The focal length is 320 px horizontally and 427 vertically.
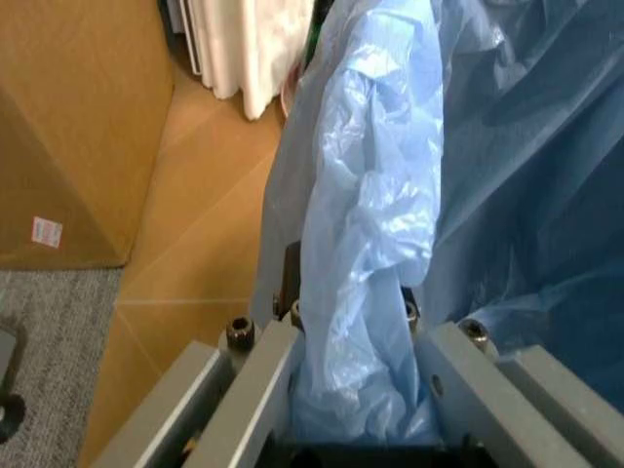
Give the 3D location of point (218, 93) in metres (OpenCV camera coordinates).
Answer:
(-0.179, -0.212, 0.623)

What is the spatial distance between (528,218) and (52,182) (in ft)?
1.47

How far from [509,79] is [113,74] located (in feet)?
1.48

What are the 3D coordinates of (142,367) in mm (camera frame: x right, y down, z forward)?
(-222, 130, 420)

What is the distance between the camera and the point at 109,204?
1.377 feet

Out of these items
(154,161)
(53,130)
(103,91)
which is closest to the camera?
(53,130)

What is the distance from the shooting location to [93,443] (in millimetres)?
381

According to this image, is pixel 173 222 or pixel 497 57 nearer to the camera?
pixel 497 57

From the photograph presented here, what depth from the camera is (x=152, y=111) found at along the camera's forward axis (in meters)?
0.53

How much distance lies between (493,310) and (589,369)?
5.6 centimetres

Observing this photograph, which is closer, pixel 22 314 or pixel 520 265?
pixel 520 265

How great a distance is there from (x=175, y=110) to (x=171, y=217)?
19.0 cm

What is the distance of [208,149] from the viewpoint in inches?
22.78

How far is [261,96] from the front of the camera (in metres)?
0.59

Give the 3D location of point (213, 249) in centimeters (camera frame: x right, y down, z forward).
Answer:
(-15.2, 1.5, 49.8)

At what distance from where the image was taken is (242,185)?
1.810 ft

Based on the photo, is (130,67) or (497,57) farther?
(130,67)

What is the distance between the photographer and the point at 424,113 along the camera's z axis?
0.331 feet

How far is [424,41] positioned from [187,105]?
0.60m

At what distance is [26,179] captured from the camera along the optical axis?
1.107 feet

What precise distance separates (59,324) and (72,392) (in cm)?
7.9

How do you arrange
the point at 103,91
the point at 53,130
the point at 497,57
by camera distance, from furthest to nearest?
the point at 103,91, the point at 53,130, the point at 497,57

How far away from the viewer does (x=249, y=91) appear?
1.866 feet
